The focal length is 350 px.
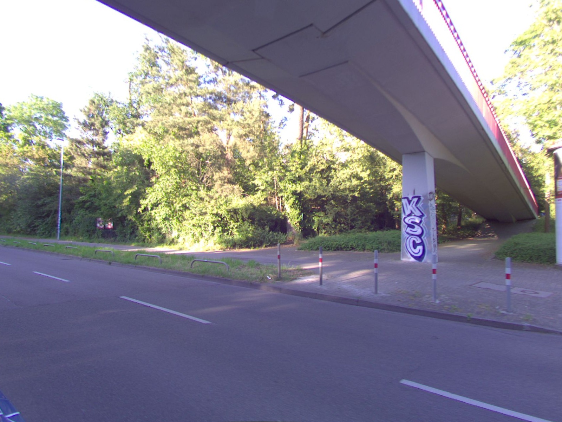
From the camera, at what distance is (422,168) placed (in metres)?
12.8

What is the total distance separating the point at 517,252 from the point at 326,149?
35.3 ft

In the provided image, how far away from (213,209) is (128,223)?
8308 mm

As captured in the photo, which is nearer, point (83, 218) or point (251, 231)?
point (251, 231)

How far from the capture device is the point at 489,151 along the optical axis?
48.5 ft

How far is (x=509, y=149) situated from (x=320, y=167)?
1037cm

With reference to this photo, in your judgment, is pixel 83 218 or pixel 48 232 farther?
pixel 48 232

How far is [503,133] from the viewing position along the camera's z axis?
1699cm

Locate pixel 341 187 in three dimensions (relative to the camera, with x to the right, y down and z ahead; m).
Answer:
(4.46, -1.65, 26.14)

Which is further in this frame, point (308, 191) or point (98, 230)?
point (98, 230)

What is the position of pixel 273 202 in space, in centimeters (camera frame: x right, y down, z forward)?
(-52, -56, 2415)

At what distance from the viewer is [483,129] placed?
487 inches

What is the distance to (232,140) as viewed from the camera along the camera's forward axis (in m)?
19.9

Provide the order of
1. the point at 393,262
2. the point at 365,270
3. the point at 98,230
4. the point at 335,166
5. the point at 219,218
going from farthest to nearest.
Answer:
1. the point at 98,230
2. the point at 335,166
3. the point at 219,218
4. the point at 393,262
5. the point at 365,270

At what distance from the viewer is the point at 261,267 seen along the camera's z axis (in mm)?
11863

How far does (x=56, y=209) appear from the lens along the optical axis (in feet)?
101

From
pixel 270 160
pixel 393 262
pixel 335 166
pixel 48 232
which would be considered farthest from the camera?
pixel 48 232

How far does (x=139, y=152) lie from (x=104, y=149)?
14.5 metres

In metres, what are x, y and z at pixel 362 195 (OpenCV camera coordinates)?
(5.82, -1.10, 25.65)

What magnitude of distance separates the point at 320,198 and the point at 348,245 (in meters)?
6.70

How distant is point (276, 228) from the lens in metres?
22.2

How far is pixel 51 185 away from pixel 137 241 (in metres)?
15.6

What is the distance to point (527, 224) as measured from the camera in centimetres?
3218
